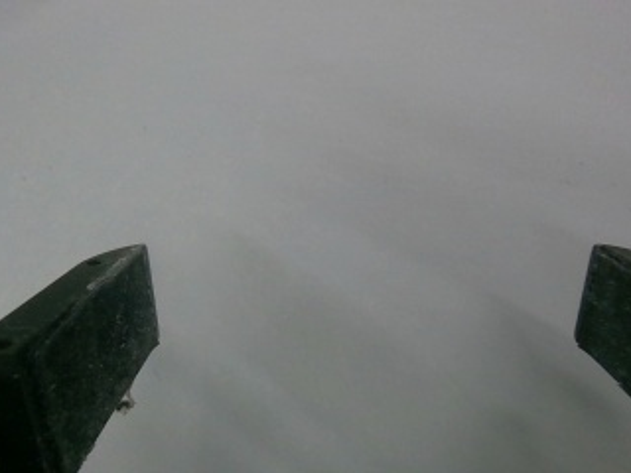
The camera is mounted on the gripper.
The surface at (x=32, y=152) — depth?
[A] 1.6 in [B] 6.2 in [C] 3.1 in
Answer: B
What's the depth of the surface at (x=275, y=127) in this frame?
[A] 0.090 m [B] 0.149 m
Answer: B
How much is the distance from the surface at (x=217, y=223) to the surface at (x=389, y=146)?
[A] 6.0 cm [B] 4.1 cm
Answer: A
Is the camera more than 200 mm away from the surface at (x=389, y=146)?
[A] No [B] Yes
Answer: A
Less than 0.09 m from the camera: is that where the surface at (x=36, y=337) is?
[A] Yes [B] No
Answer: A
